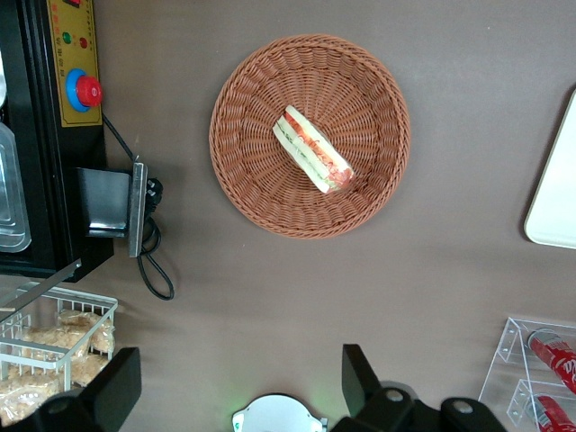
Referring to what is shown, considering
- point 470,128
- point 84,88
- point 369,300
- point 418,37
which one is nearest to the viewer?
point 84,88

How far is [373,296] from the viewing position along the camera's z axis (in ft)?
2.118

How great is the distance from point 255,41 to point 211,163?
0.201m

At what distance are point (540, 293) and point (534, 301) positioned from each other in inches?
0.73

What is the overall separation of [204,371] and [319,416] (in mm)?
261

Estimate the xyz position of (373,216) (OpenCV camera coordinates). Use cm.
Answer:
(14.2, -0.7, 60.0)

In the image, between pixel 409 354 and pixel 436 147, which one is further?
pixel 409 354

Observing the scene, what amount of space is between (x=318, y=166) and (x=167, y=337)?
0.474 meters

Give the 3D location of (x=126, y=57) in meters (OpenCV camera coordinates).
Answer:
(-0.257, -0.256, 0.543)

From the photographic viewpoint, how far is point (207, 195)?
603 mm

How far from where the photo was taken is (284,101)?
0.537m

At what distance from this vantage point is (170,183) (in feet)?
1.969

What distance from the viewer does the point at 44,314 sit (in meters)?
0.693

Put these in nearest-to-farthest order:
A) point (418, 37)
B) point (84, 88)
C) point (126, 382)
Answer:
point (126, 382), point (84, 88), point (418, 37)

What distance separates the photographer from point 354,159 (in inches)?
22.02

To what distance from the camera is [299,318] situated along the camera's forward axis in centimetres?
66.7

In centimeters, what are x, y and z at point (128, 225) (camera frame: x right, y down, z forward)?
(-26.4, 0.8, 56.7)

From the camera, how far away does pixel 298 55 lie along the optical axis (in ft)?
1.625

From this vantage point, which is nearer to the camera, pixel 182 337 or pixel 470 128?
pixel 470 128

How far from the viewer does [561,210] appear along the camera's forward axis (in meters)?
0.576

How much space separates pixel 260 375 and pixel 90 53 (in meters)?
0.643

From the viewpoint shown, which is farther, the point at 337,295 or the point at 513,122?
the point at 337,295

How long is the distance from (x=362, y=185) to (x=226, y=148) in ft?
0.734
